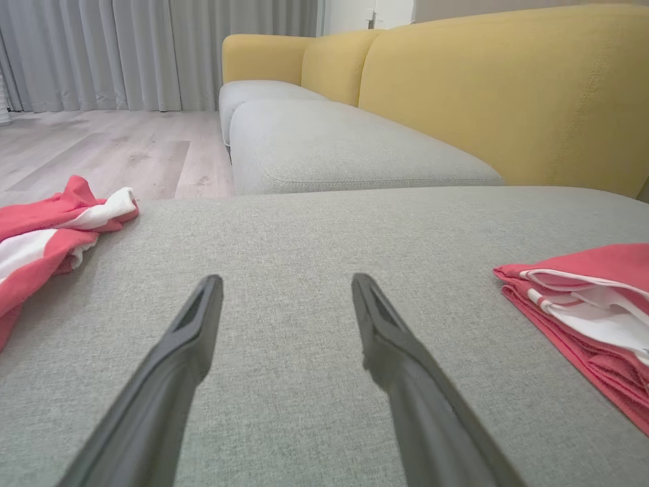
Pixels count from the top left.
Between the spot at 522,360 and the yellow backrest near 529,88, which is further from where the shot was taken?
the yellow backrest near 529,88
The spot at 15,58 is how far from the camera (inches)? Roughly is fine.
103 inches
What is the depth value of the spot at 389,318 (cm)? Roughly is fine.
9 centimetres
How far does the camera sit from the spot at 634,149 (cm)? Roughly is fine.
75 centimetres
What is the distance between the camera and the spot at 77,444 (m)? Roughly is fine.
0.14 metres
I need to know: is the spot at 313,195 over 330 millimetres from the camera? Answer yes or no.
yes
